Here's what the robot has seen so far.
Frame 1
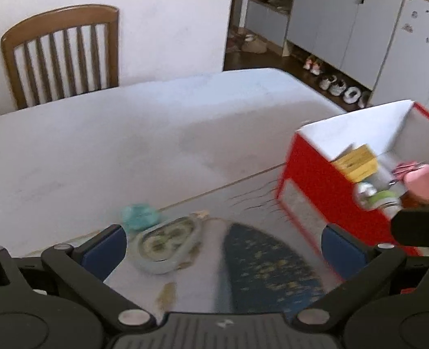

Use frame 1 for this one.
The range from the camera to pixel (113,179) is 396 mm.
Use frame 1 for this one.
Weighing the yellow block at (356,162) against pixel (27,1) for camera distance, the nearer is the yellow block at (356,162).
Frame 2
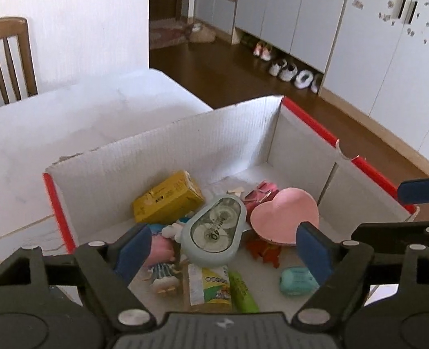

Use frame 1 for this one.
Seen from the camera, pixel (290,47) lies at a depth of 2684 mm.
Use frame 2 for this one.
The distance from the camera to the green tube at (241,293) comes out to 279 mm.
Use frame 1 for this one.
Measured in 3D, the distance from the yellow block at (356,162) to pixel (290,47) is 2642 mm.
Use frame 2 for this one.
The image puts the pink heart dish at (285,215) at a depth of 319 mm.
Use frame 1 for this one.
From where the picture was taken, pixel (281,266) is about 331 mm away.
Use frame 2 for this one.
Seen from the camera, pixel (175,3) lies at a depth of 2828 mm.
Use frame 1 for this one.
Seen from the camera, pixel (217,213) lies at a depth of 377 mm.
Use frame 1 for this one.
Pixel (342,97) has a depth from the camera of 2241 mm.
